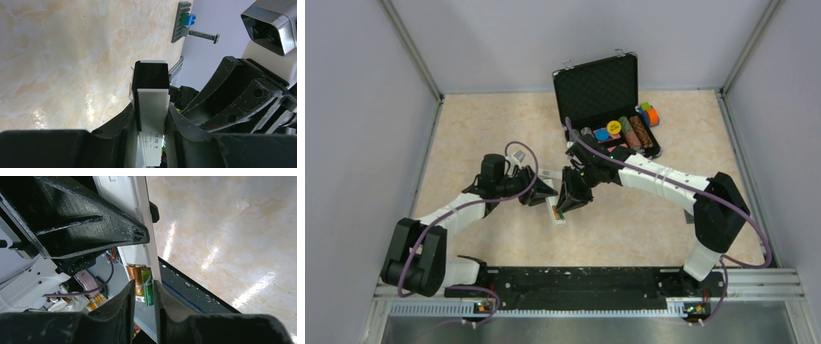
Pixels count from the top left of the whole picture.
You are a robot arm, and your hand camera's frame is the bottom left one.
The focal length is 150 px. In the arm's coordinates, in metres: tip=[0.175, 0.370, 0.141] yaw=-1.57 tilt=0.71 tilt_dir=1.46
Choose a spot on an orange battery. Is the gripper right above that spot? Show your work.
Orange battery: at (137, 279)
Going straight down, the gripper lands at: (144, 281)
Gap right in the image ≈ -0.006 m
Gap up in the image ≈ 0.001 m
Image right, in the arm's axes = (cos(yaw), sin(yaw)) = (cos(-1.57), sin(-1.57)) = (0.001, -1.000)
Image up, in the arm's axes = (-sin(yaw), cos(yaw)) = (1.000, 0.001)
Move = gap right × image right + gap up × image up = -0.006 × (0.001, -1.000) + 0.001 × (1.000, 0.001) = (0.001, 0.006) m
New position = tip + move = (0.175, 0.370) + (0.001, 0.006) = (0.176, 0.376) m
Distance to move = √(0.001² + 0.006²) = 0.006 m
Lined up (within 0.02 m)? 0.006 < 0.02, so yes
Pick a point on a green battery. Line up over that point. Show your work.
Green battery: at (148, 293)
Going straight down, the gripper lands at: (144, 281)
Gap right in the image ≈ 0.006 m
Gap up in the image ≈ -0.013 m
Image right, in the arm's axes = (cos(yaw), sin(yaw)) = (cos(-1.57), sin(-1.57)) = (0.001, -1.000)
Image up, in the arm's axes = (-sin(yaw), cos(yaw)) = (1.000, 0.001)
Move = gap right × image right + gap up × image up = 0.006 × (0.001, -1.000) + (-0.013) × (1.000, 0.001) = (-0.013, -0.006) m
New position = tip + move = (0.175, 0.370) + (-0.013, -0.006) = (0.162, 0.364) m
Distance to move = √((-0.013)² + (-0.006)²) = 0.014 m
Lined up already (within 0.02 m)? 0.014 < 0.02, so yes
